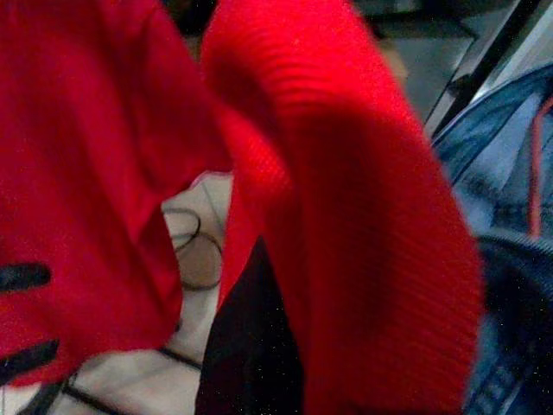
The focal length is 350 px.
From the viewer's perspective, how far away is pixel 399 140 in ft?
0.204

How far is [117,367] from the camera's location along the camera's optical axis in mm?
817

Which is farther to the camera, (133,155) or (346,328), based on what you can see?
(133,155)

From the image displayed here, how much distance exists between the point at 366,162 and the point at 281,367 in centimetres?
3.9

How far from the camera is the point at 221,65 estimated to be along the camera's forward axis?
67 millimetres

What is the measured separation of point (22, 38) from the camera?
0.813 feet

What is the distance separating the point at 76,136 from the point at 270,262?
1.061ft

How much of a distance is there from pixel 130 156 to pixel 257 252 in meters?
0.331

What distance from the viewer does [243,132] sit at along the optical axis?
6.9 cm

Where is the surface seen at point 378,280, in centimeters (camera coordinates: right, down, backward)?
(1.8, 1.3, -6.1)

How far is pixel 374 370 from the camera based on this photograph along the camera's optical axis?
0.060 meters

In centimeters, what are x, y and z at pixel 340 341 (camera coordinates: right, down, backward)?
(1.2, 2.5, -6.3)

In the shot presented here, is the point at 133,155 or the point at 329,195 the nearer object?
the point at 329,195

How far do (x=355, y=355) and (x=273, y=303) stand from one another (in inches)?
0.68

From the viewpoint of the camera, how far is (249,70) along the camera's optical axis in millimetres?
62

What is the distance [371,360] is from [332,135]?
4.0 centimetres

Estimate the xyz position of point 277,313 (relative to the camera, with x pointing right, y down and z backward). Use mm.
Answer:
(0, 20, -64)

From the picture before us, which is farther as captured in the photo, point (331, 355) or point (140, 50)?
point (140, 50)

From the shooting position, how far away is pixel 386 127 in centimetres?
6.1

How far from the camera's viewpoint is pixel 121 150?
1.156ft
